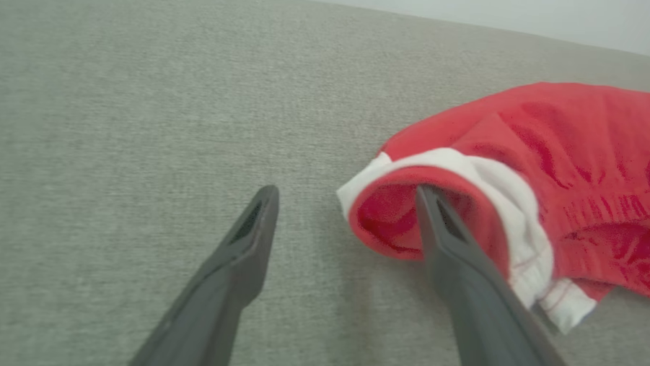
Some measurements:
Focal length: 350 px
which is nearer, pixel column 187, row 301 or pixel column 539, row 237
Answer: Should be pixel column 187, row 301.
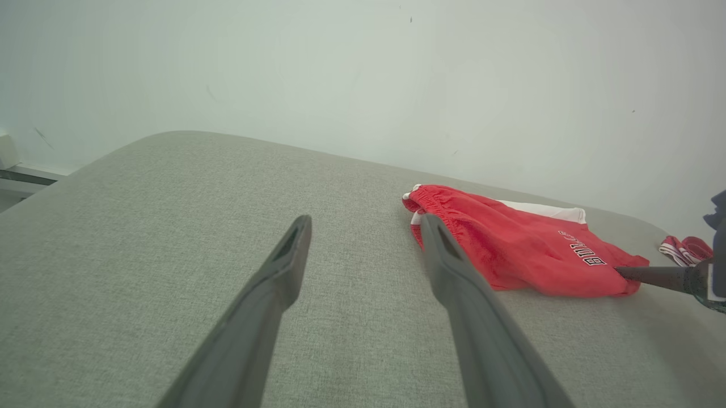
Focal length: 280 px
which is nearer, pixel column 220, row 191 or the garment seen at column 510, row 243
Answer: Should be the garment seen at column 510, row 243.
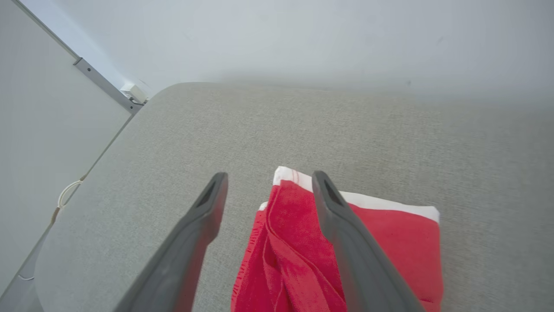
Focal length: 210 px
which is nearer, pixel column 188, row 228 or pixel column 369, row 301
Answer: Should be pixel column 369, row 301.
